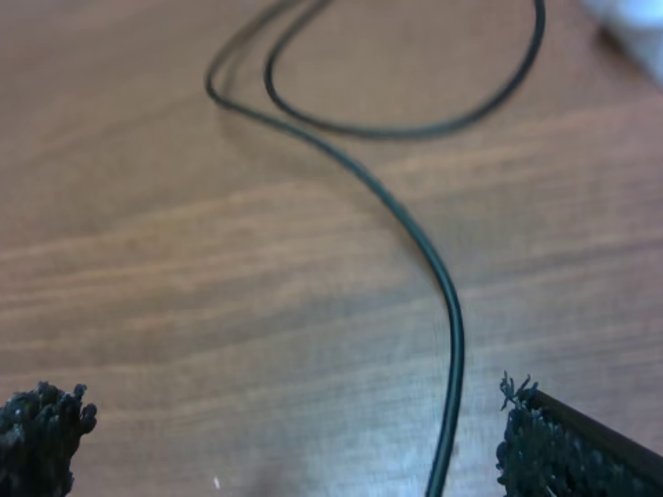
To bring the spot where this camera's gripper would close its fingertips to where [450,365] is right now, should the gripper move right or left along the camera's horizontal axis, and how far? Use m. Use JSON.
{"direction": "right", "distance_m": 0.051}

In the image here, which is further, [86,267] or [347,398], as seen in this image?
[86,267]

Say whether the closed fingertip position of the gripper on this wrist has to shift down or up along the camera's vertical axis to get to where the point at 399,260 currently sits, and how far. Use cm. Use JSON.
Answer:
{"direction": "up", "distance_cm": 2.9}

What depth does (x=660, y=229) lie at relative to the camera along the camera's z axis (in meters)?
0.18

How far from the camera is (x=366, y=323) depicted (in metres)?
0.18

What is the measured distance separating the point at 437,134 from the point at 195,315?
15.0cm

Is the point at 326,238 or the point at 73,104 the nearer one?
the point at 326,238

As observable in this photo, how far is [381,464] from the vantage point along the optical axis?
15.3 cm

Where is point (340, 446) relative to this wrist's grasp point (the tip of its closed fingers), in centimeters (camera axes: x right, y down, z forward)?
(1.1, 3.6, 6.5)

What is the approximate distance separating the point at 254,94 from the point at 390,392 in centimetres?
21.4

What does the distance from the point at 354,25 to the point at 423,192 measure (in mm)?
164

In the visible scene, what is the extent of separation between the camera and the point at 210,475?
0.534 ft

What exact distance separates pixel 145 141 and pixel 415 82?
17.9cm

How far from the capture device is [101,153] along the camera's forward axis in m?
0.30

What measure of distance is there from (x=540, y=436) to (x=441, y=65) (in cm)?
22.8

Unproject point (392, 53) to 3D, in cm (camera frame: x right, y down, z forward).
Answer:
(3.8, -12.3, 28.3)

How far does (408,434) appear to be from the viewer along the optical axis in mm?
157

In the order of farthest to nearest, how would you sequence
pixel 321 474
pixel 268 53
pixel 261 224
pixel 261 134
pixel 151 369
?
pixel 268 53 > pixel 261 134 > pixel 261 224 > pixel 151 369 > pixel 321 474

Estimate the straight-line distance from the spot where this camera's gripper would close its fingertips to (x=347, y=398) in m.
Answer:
0.08

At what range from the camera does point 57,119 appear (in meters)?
0.34

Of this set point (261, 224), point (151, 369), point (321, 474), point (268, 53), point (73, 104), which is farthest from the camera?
point (73, 104)

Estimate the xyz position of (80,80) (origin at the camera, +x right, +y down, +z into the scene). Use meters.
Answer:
(-0.221, -0.148, 0.375)

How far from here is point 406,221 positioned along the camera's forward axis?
0.20 m

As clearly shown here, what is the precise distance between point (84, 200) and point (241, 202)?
115 mm

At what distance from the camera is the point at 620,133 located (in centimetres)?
20.8

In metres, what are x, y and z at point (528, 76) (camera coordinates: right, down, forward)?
(0.102, -0.090, 0.241)
